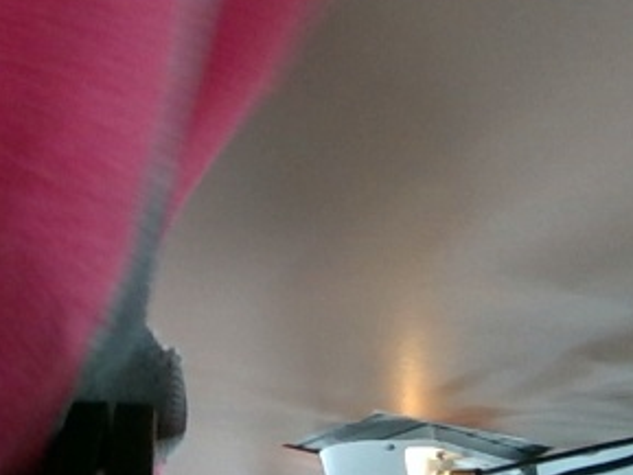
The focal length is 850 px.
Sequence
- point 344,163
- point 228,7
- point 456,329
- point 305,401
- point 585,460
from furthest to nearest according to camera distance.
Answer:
point 585,460 > point 305,401 > point 456,329 > point 344,163 > point 228,7

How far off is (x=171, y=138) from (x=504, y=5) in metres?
0.243

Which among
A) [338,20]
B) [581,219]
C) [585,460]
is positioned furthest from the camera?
[585,460]

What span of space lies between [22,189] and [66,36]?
0.092ft

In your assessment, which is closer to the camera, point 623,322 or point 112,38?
point 112,38

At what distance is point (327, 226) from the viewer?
531mm

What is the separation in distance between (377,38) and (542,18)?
0.067 m

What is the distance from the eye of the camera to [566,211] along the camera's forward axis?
513 mm

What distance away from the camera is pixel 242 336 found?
0.706 m

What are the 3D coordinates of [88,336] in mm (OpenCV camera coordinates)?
(-37, 16, 136)

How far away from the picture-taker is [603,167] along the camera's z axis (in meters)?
0.470

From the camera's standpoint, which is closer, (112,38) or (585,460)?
(112,38)

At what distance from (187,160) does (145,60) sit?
0.022 meters

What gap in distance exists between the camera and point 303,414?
0.910m

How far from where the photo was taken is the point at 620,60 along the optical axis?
0.390 m

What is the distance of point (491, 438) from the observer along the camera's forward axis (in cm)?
97.1

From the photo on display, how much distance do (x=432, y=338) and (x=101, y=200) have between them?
581 millimetres

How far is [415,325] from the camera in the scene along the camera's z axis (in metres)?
0.676

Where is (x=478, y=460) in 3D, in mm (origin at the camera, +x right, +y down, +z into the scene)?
(179, 252, 1044)

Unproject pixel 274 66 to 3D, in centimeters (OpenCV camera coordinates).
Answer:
(-1.9, -7.9, 38.8)

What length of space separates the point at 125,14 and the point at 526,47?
269 millimetres

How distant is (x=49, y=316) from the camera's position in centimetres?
13.0
